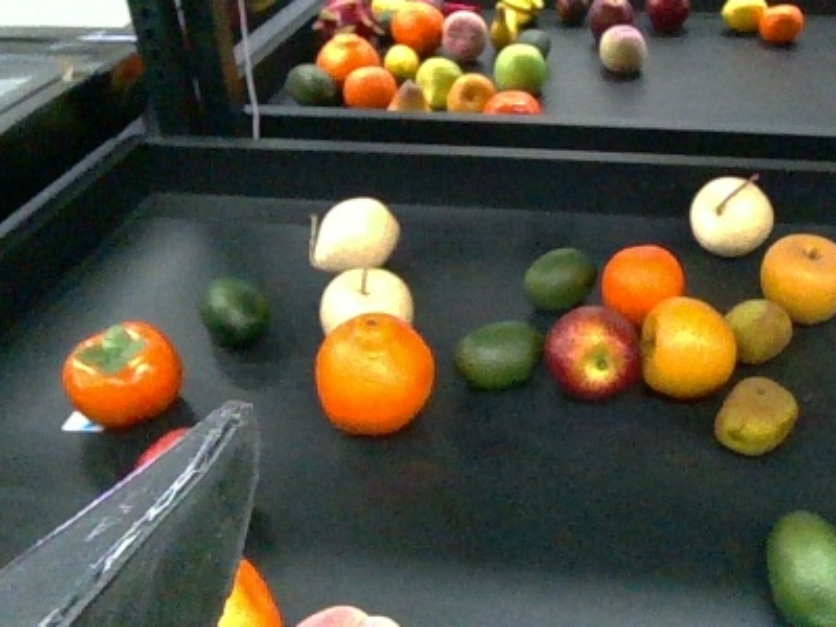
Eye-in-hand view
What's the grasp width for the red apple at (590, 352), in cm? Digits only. 8.1
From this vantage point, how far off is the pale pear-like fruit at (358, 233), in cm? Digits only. 86.4
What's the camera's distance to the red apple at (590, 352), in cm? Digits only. 70.3
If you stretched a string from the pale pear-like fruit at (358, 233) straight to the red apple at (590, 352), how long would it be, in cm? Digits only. 29.9
